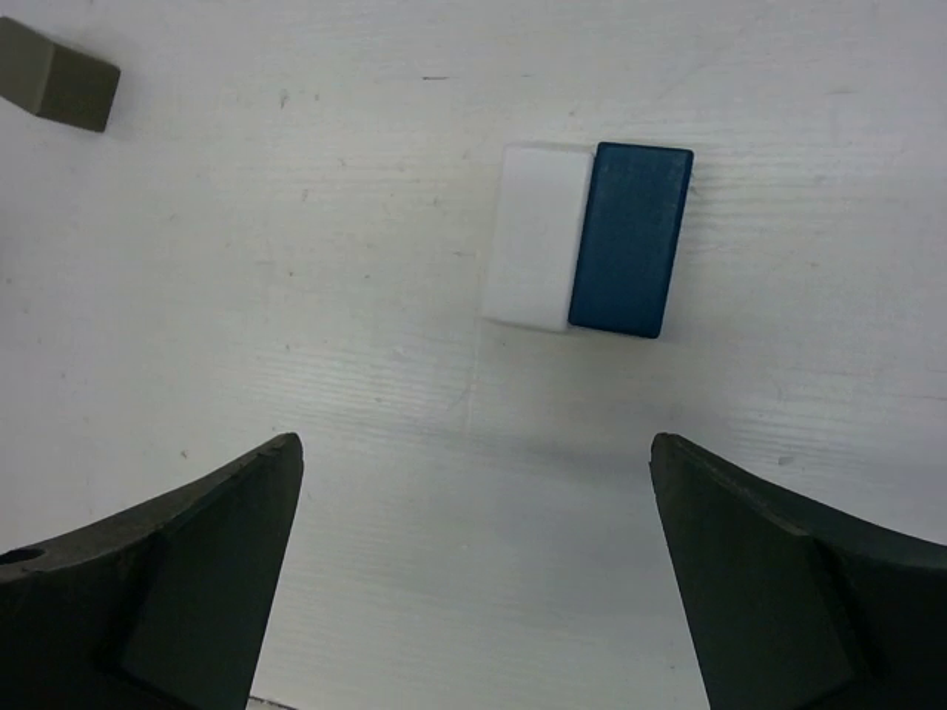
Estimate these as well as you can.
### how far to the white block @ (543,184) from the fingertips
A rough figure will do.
3 inches.

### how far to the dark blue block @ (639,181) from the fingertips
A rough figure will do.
4 inches.

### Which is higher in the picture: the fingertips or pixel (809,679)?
The fingertips.

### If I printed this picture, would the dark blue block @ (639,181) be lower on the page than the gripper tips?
No.

